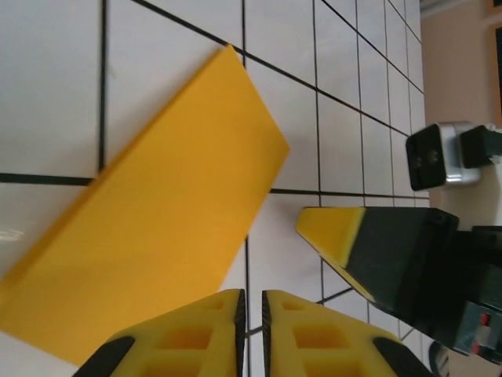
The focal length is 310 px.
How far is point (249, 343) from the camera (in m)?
0.21
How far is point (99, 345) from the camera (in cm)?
13.9
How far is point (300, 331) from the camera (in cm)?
7.1
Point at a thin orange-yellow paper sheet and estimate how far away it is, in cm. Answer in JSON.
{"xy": [149, 241], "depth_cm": 15.7}
